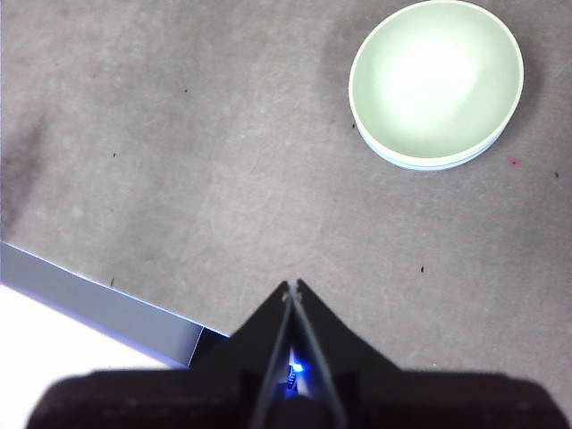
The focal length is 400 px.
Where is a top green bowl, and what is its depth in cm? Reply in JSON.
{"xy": [435, 81], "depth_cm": 40.8}
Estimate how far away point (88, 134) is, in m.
0.526
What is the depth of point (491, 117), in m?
0.360
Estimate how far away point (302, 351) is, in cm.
10.7
